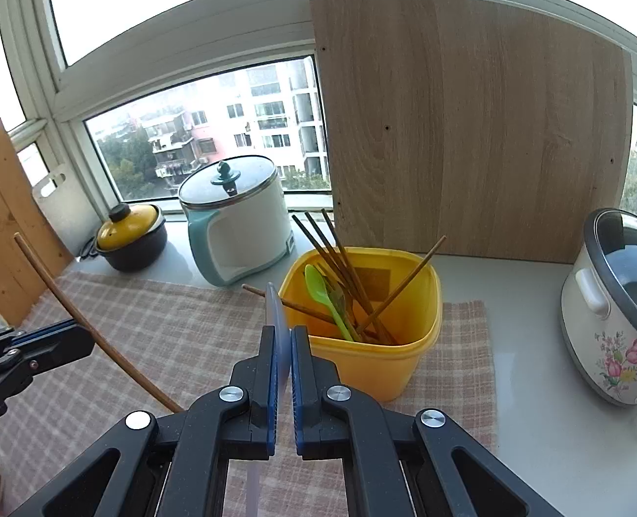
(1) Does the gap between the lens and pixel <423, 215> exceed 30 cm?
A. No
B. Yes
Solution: B
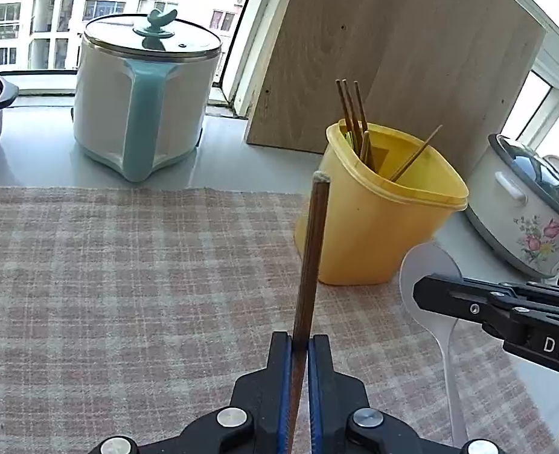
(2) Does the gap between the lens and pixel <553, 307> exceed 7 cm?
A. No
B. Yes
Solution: B
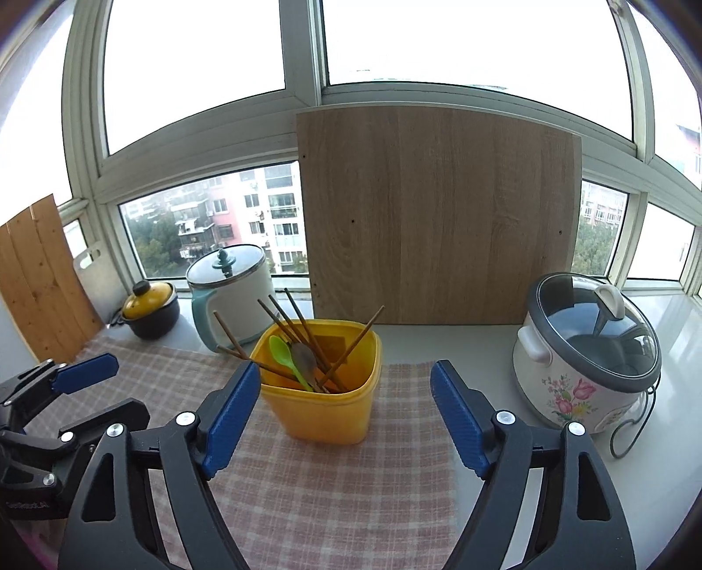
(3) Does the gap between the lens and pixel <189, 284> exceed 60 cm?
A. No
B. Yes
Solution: A
